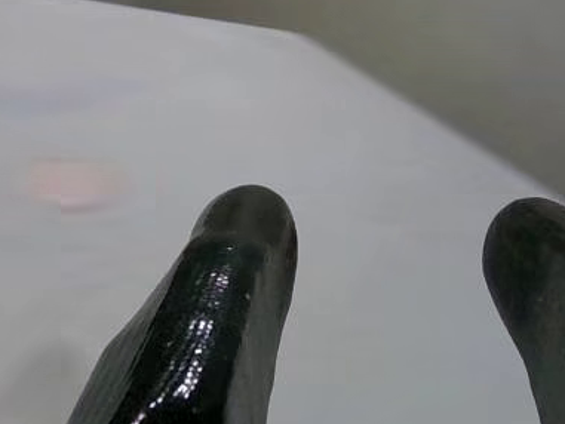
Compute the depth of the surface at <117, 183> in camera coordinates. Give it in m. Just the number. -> 0.33
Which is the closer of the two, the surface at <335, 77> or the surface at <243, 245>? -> surface at <243, 245>
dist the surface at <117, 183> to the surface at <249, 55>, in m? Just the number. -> 0.39
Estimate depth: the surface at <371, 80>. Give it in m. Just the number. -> 0.71
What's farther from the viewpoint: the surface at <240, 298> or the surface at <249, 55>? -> surface at <249, 55>
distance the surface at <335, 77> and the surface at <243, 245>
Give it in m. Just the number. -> 0.64
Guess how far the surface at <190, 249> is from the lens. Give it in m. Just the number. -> 0.08
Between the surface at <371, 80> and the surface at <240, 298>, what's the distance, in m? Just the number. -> 0.68
